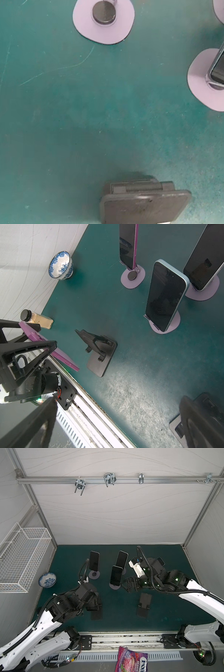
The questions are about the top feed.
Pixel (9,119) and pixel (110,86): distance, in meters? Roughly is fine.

The 3D distance between pixel (9,119) and pixel (110,86) comes to 0.13 meters.

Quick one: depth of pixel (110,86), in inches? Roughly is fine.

The range from the camera to pixel (110,86) is 13 inches.

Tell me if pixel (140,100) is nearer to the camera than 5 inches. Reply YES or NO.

NO

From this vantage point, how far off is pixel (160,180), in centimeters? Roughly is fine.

Measured from the camera, pixel (160,180) is 29 centimeters away.

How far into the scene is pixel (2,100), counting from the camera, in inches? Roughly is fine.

The range from the camera to pixel (2,100) is 12 inches.

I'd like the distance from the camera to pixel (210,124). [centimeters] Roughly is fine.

From where the picture was taken, pixel (210,124) is about 31 centimeters away.

